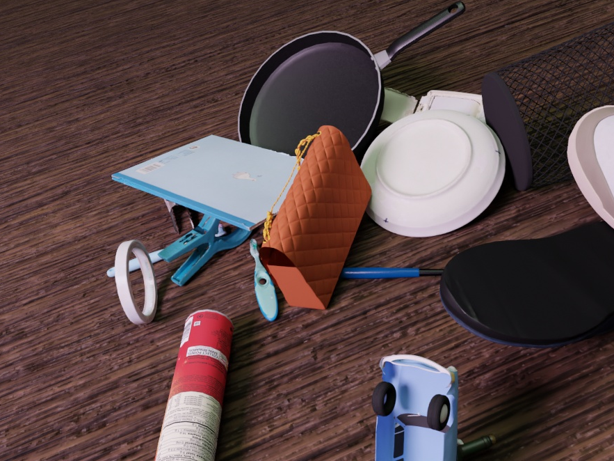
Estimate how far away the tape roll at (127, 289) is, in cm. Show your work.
Edges: (128, 240), (144, 323)
True size ≈ 9.4 cm
Size in pixels = sqrt((144 - 128)^2 + (323 - 240)^2) = 85 px
Focal length ≈ 640 px
Depth = focal length * true size / size in pixels = 640 * 9.4 / 85 = 70.8 cm
